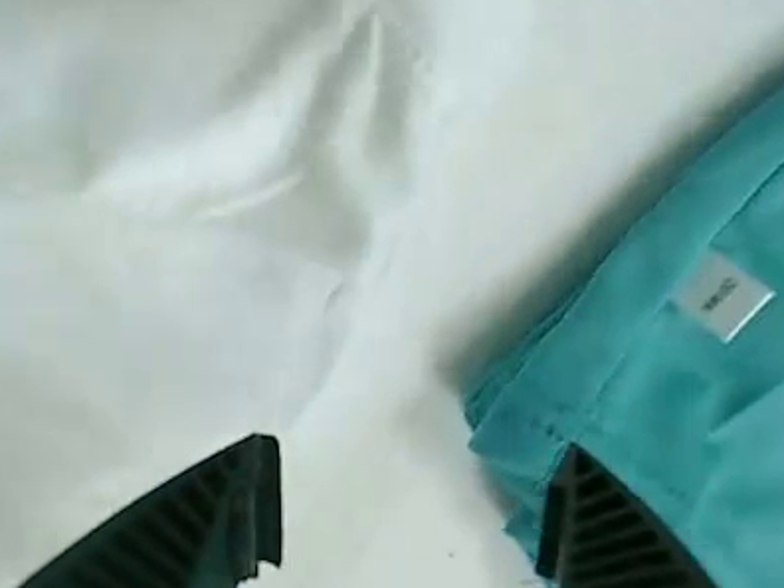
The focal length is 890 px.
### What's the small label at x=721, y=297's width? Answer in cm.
1.5 centimeters.

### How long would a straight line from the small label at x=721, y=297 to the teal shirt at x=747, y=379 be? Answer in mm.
20 millimeters.

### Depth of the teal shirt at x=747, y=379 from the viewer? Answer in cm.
19.2 centimeters.

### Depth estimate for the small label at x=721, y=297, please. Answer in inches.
7.3 inches.

